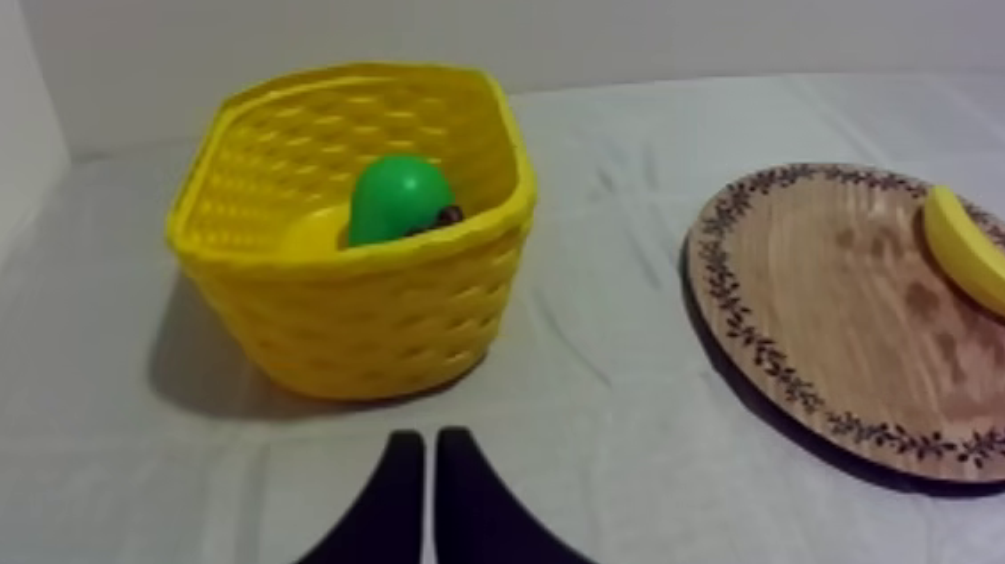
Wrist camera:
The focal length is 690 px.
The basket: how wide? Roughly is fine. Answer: 7 inches
